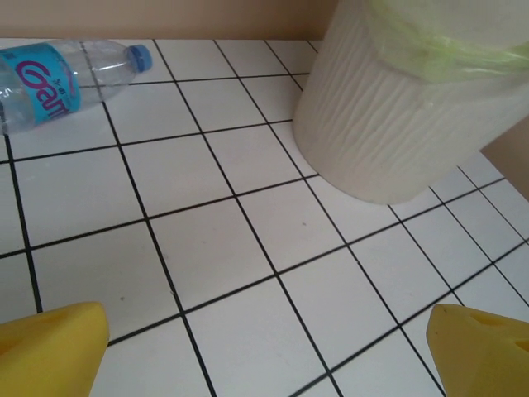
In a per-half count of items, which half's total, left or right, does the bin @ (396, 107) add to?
right

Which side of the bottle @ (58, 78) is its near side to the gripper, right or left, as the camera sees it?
right

